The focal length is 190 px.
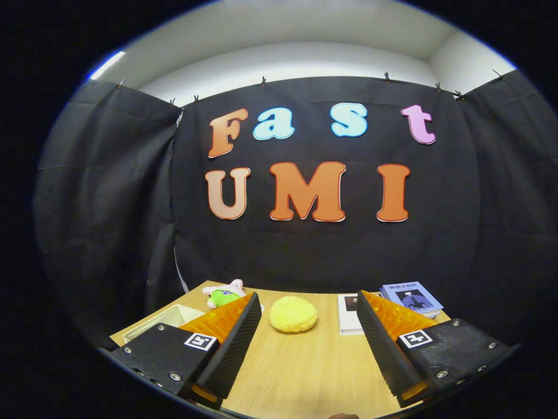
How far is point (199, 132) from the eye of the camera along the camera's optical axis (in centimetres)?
112.0

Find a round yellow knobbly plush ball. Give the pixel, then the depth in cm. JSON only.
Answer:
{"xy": [292, 314], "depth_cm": 49.0}

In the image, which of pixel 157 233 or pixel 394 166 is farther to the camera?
pixel 157 233

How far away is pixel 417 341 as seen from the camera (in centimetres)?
4.7

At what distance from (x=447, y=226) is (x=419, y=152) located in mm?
451

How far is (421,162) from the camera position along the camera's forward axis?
71.0 cm

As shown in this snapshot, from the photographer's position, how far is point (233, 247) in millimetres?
1023

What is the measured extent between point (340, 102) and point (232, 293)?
115.7cm

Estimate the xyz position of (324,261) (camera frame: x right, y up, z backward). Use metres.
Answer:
(0.214, -0.284, -0.867)

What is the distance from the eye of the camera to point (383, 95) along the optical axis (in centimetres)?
76.3

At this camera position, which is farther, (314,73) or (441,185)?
(314,73)

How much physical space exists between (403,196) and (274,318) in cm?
79.2

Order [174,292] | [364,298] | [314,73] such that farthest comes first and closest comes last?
1. [174,292]
2. [314,73]
3. [364,298]

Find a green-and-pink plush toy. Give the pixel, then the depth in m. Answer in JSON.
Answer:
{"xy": [224, 294], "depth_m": 0.627}

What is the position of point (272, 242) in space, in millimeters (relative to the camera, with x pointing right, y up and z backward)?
(-33, -191, -947)

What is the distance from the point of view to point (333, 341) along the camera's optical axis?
42.3cm

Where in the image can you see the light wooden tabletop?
(304, 366)

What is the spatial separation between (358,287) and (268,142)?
0.968 m

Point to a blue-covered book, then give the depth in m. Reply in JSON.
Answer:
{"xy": [412, 298], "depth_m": 0.444}

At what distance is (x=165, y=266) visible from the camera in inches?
41.85

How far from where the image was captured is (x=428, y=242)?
701 millimetres
